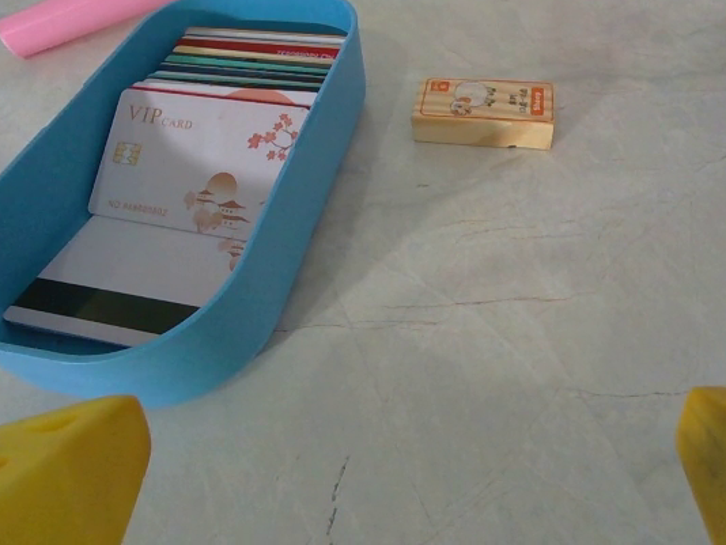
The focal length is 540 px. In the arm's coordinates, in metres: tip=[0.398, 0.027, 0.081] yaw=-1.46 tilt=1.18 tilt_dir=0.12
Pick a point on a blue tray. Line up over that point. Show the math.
Blue tray: at (33, 208)
Where the gripper would land: (419, 519)
Offset right in the image ≈ -0.138 m
Offset up in the image ≈ 0.096 m
Image right, in the arm's axes = (cos(yaw), sin(yaw)) = (cos(-1.46), sin(-1.46)) = (0.111, -0.994)
Image up, in the arm's axes = (-sin(yaw), cos(yaw)) = (0.994, 0.111)
Move = offset right · image right + offset up · image up = -0.138 · (0.111, -0.994) + 0.096 · (0.994, 0.111) = (0.080, 0.148) m
New position = tip + move = (0.398, 0.027) + (0.080, 0.148) = (0.478, 0.175) m
Length of the move = √(0.080² + 0.148²) = 0.168 m
Lined up already (within 0.02 m)? 0.168 ≥ 0.02, so no
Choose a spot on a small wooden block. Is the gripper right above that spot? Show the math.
Small wooden block: at (458, 110)
Where the gripper would land: (419, 519)
Offset right in the image ≈ 0.021 m
Offset up in the image ≈ 0.157 m
Image right, in the arm's axes = (cos(yaw), sin(yaw)) = (cos(-1.46), sin(-1.46)) = (0.111, -0.994)
Image up, in the arm's axes = (-sin(yaw), cos(yaw)) = (0.994, 0.111)
Move = offset right · image right + offset up · image up = 0.021 · (0.111, -0.994) + 0.157 · (0.994, 0.111) = (0.158, -0.003) m
New position = tip + move = (0.398, 0.027) + (0.158, -0.003) = (0.556, 0.024) m
Length of the move = √(0.158² + (-0.003)²) = 0.158 m
Lined up (within 0.02 m)? 0.158 ≥ 0.02, so no
